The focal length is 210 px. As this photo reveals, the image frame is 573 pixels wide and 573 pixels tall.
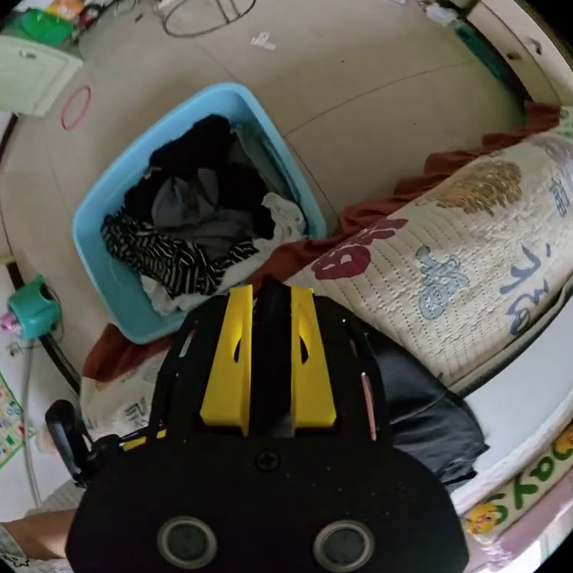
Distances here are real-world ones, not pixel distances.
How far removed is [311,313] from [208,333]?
46 millimetres

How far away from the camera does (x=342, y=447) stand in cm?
4.6

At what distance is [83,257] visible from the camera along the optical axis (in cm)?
36.6

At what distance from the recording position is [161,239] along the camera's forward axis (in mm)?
414

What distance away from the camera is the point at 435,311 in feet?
0.55

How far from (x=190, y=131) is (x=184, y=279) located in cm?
29.9

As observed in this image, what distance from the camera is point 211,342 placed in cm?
8.1

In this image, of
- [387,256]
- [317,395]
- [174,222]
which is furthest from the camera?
[174,222]

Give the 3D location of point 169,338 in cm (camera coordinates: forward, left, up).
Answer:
(37.5, 22.9, -10.0)

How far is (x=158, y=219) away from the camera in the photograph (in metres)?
0.36

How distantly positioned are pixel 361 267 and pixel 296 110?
0.53 m

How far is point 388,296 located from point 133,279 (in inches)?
22.27

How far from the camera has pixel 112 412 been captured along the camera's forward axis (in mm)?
241

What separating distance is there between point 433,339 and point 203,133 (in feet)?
1.58

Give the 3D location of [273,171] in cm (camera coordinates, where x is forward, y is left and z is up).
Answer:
(38.1, 2.2, 22.0)

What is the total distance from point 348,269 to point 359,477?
0.545 ft

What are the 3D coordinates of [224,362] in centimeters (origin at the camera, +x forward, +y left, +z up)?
(7.4, 2.2, -2.8)

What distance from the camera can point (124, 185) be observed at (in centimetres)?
37.1

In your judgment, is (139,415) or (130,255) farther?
(130,255)

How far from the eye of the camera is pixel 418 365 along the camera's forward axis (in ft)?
0.56

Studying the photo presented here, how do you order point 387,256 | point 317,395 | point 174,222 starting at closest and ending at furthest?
1. point 317,395
2. point 387,256
3. point 174,222

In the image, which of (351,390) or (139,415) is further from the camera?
(139,415)
